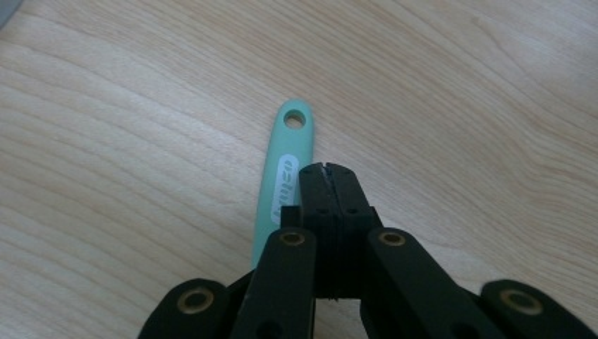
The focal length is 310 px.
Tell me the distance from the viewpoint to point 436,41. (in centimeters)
approx. 13.2 centimeters
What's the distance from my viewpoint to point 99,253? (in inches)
approx. 4.1 inches
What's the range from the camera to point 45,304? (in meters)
approx. 0.101 meters
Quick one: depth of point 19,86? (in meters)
approx. 0.114 meters
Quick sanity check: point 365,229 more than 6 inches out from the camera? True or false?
false
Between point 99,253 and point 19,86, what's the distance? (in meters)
approx. 0.070 meters
